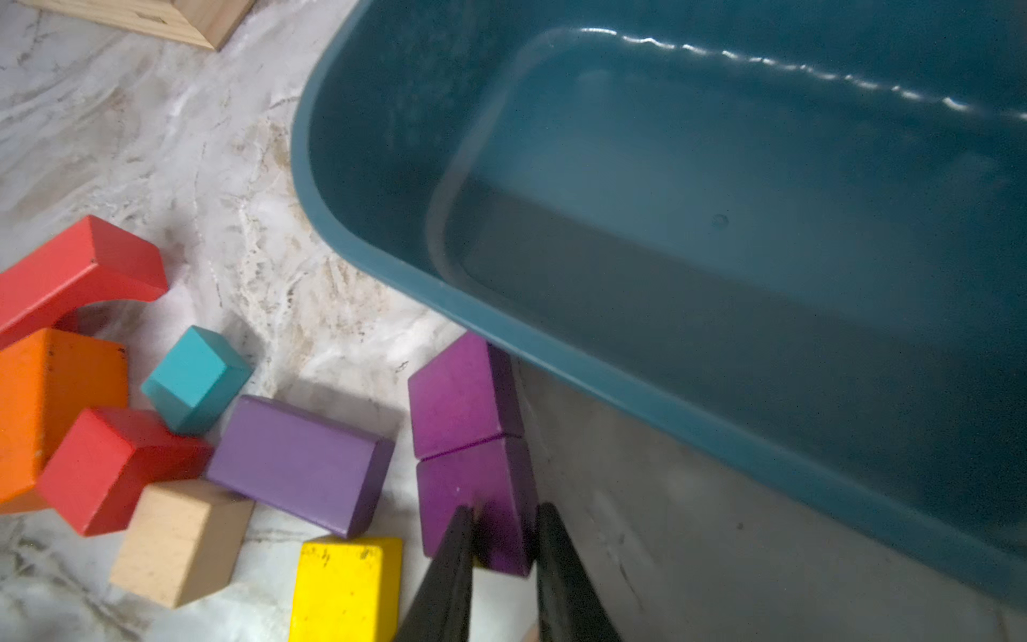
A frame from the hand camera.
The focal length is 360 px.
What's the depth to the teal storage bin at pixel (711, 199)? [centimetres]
13.7cm
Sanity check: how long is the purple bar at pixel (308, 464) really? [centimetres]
6.2cm
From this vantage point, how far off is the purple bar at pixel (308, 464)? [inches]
4.9in
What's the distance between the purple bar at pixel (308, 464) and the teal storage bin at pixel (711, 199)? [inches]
6.8in
